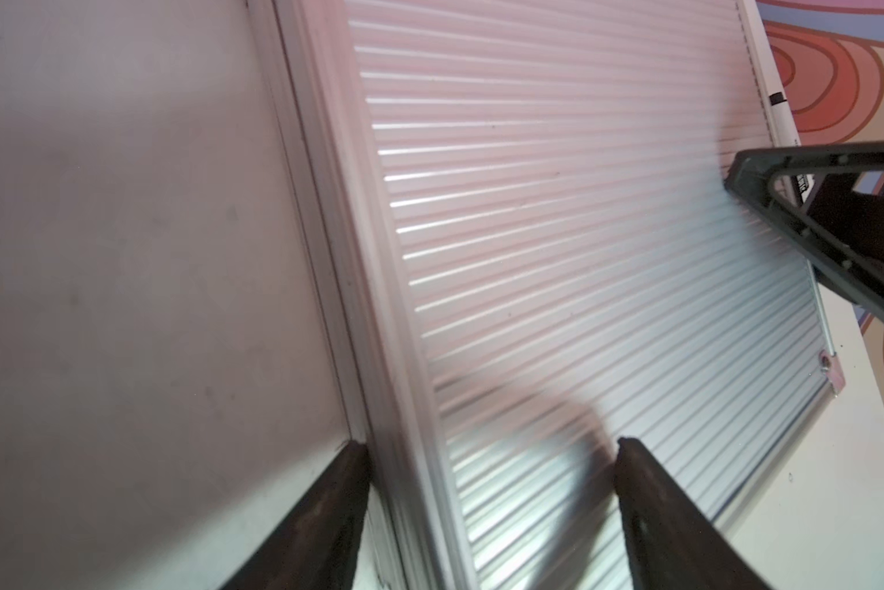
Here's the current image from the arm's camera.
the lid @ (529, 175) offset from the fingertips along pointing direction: 2.8cm.
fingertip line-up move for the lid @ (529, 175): Right by 1.1cm / up by 6.0cm.
